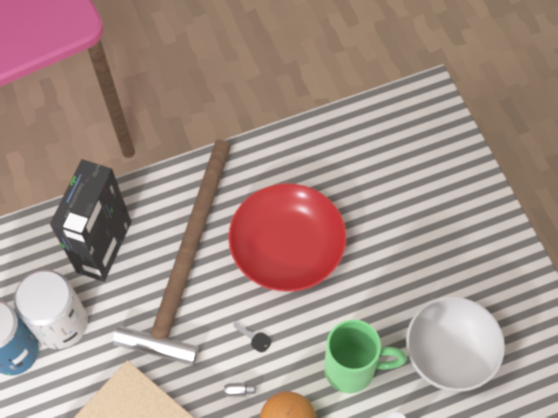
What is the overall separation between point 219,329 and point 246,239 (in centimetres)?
13.3

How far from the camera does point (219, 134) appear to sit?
85.52 inches

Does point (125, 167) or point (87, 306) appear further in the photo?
point (125, 167)

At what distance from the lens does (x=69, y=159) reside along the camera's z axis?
215.1 centimetres

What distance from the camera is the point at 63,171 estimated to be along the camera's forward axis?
2.138 meters

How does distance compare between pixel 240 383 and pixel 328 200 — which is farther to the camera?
pixel 328 200

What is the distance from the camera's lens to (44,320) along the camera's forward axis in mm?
1227

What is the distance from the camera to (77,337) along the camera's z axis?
131.5 centimetres

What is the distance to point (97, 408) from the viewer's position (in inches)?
48.84

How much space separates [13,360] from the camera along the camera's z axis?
1.258m

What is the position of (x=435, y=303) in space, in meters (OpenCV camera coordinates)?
(0.206, 0.125, 1.302)

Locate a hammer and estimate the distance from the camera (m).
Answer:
(180,273), 1.341 m

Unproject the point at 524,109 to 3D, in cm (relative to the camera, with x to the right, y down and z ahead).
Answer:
(54.4, -22.1, 218.8)

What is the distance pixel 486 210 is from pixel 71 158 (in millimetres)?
1065

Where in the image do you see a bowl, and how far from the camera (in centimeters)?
(455, 344), 131.6 centimeters

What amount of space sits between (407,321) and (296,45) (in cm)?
108.1

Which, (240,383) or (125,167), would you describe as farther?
(125,167)

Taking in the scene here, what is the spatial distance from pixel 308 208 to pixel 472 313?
10.67 inches

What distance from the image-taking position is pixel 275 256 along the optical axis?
4.505 ft
